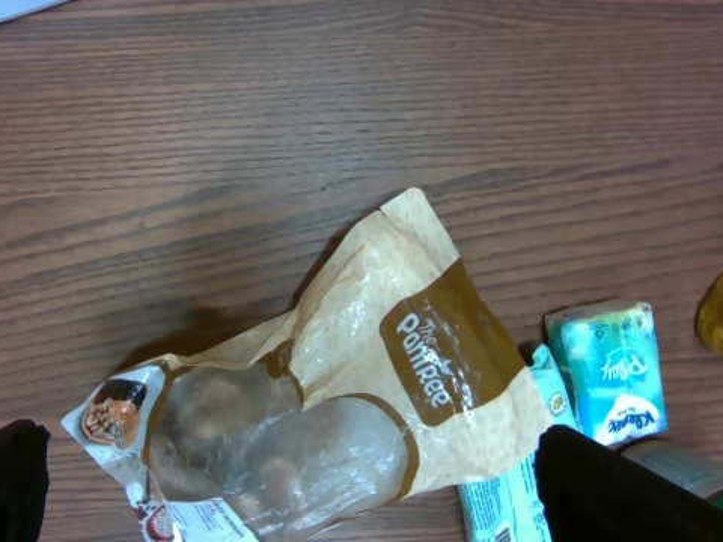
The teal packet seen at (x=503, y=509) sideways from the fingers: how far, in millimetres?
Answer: Right by 111 mm.
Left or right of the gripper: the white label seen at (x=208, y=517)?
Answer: Left.
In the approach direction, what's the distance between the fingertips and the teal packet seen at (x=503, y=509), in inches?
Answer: 4.7 in.
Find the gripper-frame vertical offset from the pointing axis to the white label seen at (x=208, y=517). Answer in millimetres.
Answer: Down by 136 mm.
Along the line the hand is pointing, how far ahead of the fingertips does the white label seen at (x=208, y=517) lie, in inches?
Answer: 3.6 in.
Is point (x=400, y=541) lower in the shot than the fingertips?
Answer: Yes.
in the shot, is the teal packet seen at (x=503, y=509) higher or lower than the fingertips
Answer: Lower.
